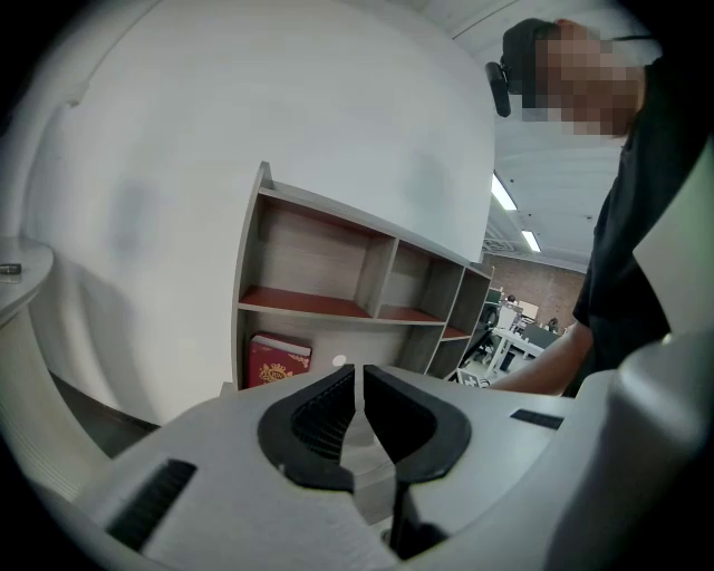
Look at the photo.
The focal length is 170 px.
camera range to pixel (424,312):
61.6 centimetres.
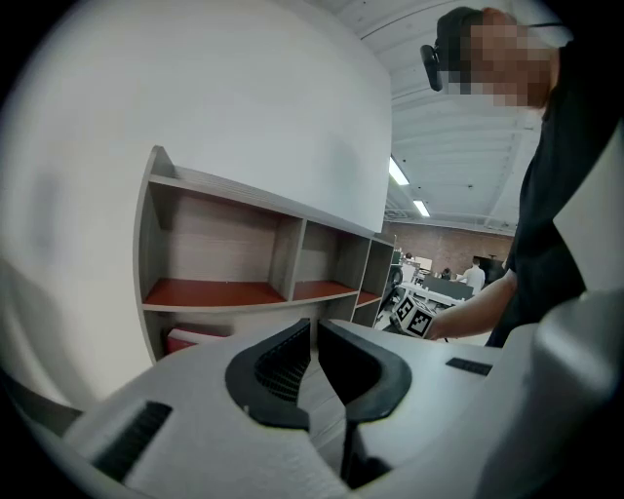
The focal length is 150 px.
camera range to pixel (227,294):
30.0 centimetres.
